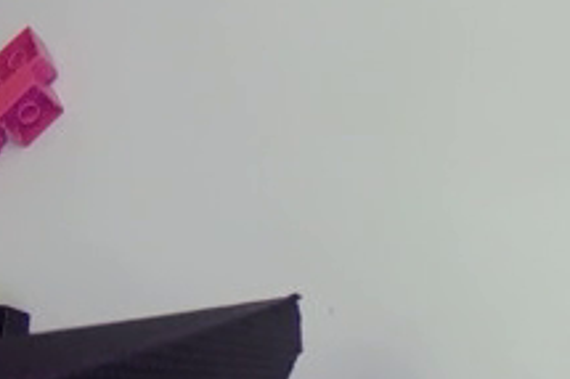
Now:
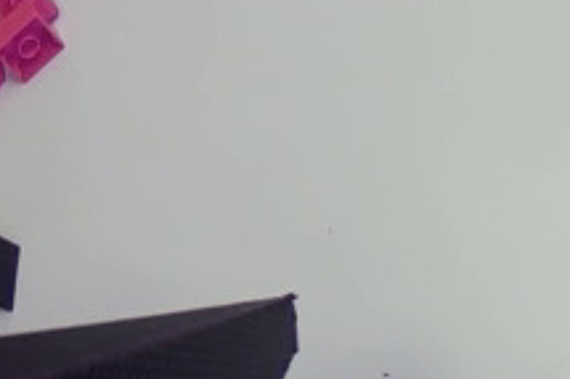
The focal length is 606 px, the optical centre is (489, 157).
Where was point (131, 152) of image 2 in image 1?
[134, 224]
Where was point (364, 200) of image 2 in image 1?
[364, 279]
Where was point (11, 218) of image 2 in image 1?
[19, 284]
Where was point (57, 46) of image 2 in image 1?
[56, 110]
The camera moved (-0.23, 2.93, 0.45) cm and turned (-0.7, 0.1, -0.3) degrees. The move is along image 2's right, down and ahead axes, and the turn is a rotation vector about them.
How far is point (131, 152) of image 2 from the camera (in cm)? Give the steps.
Same point in image 1: (134, 224)
Lens distortion: too large to triangulate
Depth ~ 23.8 cm
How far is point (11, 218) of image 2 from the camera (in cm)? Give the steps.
Same point in image 1: (19, 284)
Lens distortion: too large to triangulate
Depth ~ 22.1 cm
